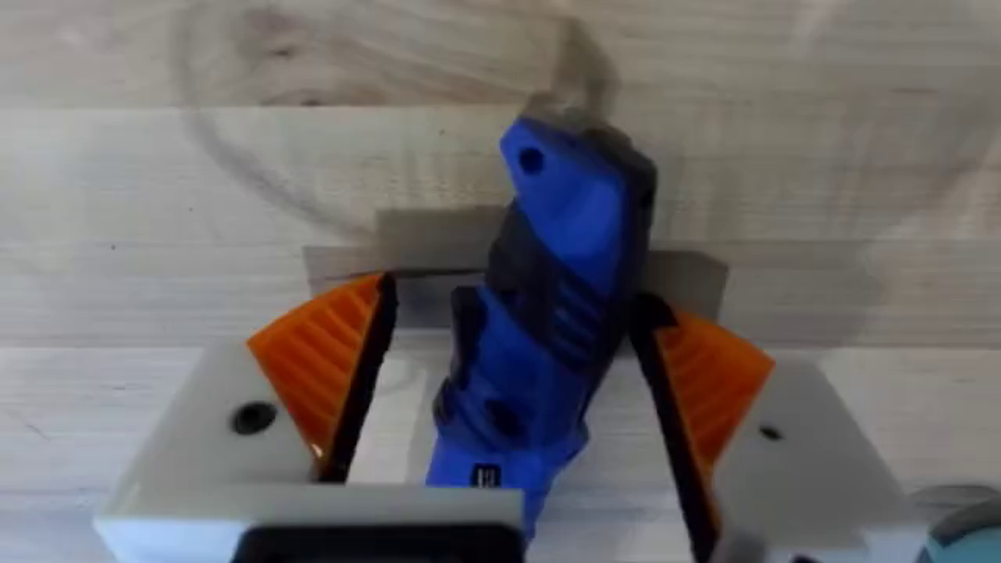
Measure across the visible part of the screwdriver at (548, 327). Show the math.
Real size ≈ 5.4 cm
Edge pixels: (451, 296), (616, 349)
Size in pixels = sqrt((616 - 451)^2 + (349 - 296)^2) = 173 px
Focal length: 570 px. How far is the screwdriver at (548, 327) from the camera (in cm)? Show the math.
Depth = focal length * real size / size in pixels = 570 * 5.4 / 173 = 17.8 cm
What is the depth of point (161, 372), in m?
0.226
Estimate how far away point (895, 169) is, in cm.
17.4
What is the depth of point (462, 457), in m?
0.193
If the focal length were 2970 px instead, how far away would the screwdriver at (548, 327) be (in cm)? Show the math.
Depth = focal length * real size / size in pixels = 2970 * 5.4 / 173 = 92.7 cm
